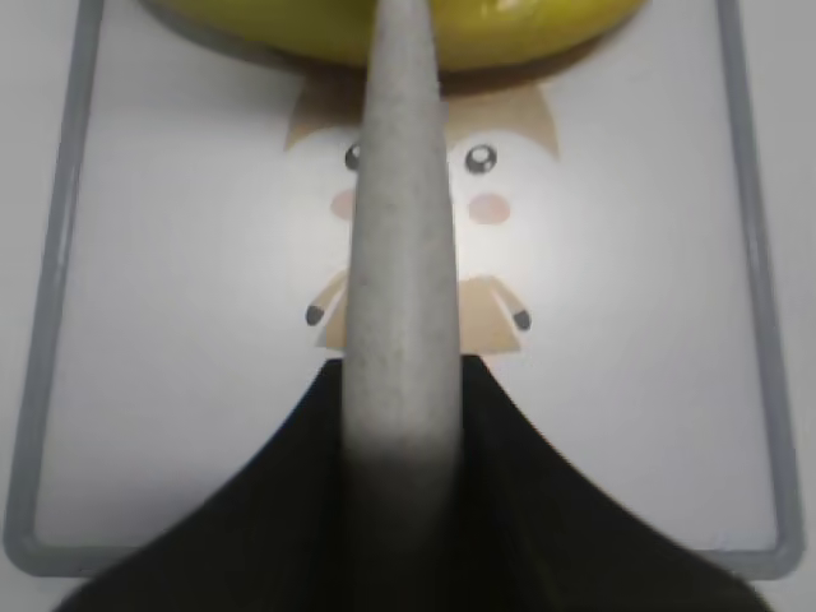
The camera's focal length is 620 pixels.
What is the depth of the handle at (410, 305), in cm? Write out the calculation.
True size ≈ 1.7 cm
Endpoints: (347, 305), (457, 305)
Apparent size = 457 - 347 = 110 px
Distance from the camera = focal length · true size / apparent size = 620 · 1.7 / 110 = 9.6 cm
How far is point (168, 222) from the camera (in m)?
0.20
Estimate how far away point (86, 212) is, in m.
0.20
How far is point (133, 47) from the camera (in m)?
0.21
